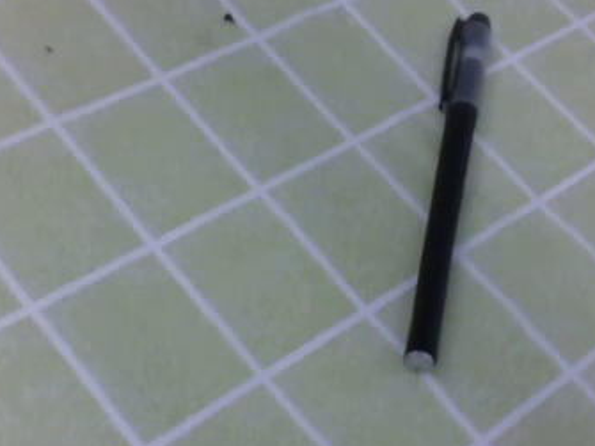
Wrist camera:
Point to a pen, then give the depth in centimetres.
(441, 212), 33.9 centimetres
